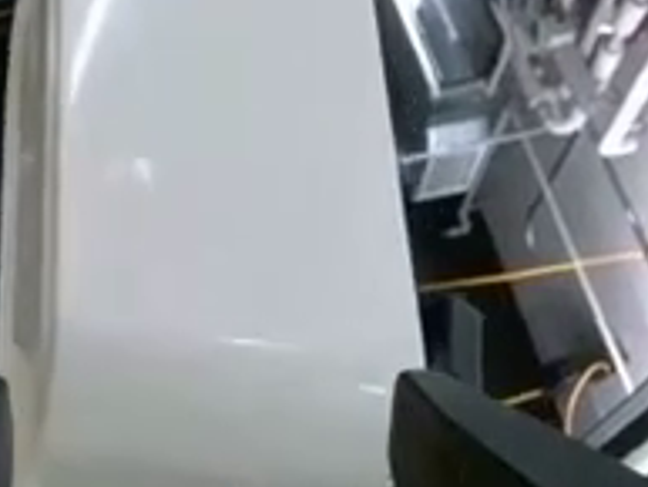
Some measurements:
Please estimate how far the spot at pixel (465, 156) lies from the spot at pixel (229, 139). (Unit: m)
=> about 5.18 metres
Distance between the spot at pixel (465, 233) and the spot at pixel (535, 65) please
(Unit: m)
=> about 1.29 metres
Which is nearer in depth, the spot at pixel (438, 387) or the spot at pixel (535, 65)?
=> the spot at pixel (438, 387)
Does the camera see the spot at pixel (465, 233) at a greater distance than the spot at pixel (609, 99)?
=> yes
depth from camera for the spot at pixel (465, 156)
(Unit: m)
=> about 5.37 metres
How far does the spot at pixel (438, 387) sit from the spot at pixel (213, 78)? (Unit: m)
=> about 0.16 metres
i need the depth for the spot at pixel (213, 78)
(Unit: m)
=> about 0.25 metres
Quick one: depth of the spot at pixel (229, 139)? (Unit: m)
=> about 0.25 metres
